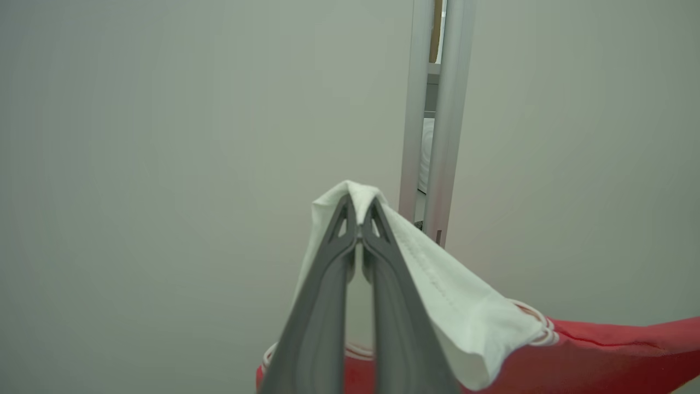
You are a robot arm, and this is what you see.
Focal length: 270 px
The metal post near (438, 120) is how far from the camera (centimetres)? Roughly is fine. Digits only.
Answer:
39
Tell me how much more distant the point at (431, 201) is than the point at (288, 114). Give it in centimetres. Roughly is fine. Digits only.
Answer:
6
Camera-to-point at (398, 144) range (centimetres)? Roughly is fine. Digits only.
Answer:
39
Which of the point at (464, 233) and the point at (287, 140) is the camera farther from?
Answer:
point at (464, 233)
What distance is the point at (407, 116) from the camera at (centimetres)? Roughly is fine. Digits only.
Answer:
38
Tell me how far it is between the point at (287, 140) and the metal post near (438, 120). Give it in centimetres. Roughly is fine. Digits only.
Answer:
22
